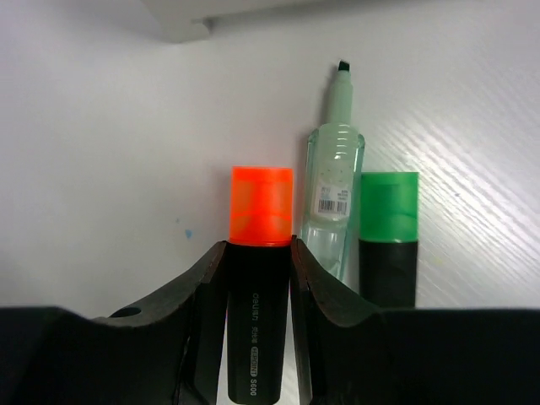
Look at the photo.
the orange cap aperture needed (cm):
2.5
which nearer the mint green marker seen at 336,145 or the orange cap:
orange cap
